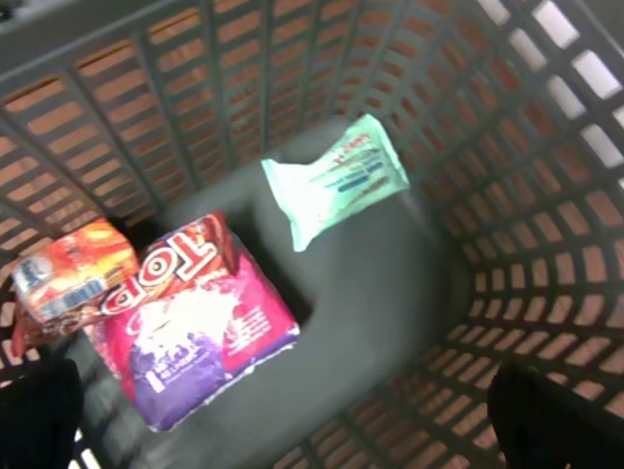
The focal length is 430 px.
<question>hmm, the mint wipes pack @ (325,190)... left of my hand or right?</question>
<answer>right</answer>
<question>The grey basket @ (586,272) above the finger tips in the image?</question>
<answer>yes</answer>
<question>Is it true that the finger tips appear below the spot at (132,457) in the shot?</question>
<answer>no</answer>
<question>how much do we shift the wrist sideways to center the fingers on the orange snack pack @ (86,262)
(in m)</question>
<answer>left 0.133 m</answer>
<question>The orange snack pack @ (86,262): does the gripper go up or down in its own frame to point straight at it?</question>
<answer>down</answer>
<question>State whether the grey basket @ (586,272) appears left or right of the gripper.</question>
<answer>right</answer>
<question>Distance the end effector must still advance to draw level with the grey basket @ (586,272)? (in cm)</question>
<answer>~16.5 cm</answer>
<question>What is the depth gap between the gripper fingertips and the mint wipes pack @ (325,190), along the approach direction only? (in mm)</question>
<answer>~275 mm</answer>
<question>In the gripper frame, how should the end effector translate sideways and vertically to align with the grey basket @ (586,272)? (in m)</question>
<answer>right 0.196 m; down 0.072 m</answer>
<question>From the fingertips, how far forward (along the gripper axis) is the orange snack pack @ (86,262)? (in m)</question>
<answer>~0.179 m</answer>
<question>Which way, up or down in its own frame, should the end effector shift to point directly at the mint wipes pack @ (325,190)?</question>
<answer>down</answer>
